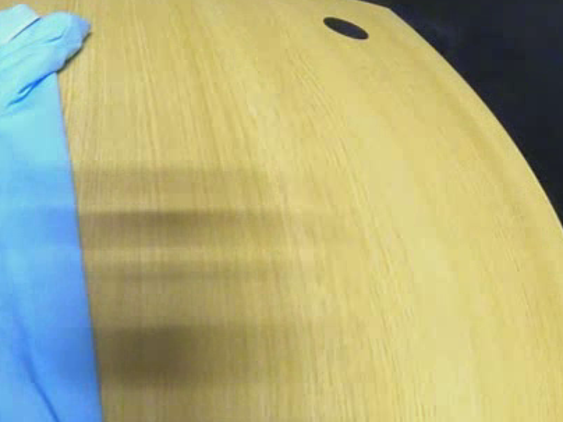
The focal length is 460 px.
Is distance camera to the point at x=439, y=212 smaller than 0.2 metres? no
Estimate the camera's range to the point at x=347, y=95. 0.395 metres
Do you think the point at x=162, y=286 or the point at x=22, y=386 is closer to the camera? the point at x=22, y=386
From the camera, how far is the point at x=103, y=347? 0.187 metres
